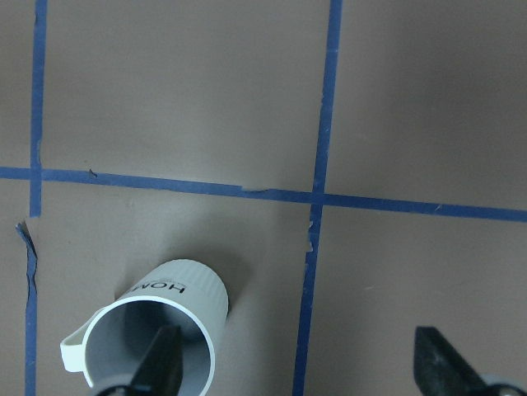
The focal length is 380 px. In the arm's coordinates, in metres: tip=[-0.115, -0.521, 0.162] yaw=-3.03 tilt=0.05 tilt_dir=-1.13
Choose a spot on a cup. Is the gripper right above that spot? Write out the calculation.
Cup: pixel (184, 294)
Spot straight below the gripper: (285, 253)
Gap right in the image ≈ -0.070 m
Gap up in the image ≈ -0.010 m
Image right, in the arm's axes = (cos(yaw), sin(yaw)) = (cos(-3.03), sin(-3.03)) = (-0.994, -0.111)
Image up, in the arm's axes = (-sin(yaw), cos(yaw)) = (0.111, -0.994)
Move = gap right × image right + gap up × image up = -0.070 × (-0.994, -0.111) + (-0.010) × (0.111, -0.994) = (0.068, 0.018) m
New position = tip + move = (-0.115, -0.521) + (0.068, 0.018) = (-0.047, -0.503) m
Distance to move = √(0.068² + 0.018²) = 0.070 m
Lined up (within 0.02 m)? 0.070 ≥ 0.02, so no
